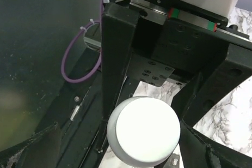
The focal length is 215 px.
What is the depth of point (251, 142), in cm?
45.2
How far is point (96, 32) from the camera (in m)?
0.550
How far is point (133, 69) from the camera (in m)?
0.199
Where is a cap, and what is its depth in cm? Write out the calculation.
Pixel: (144, 130)
Opposite edges: (107, 123), (178, 141)
Apparent size = sqrt((178 - 107)^2 + (141 - 123)^2) = 73 px
Actual size ≈ 4.5 cm
Depth = focal length * actual size / apparent size = 215 * 4.5 / 73 = 13.3 cm
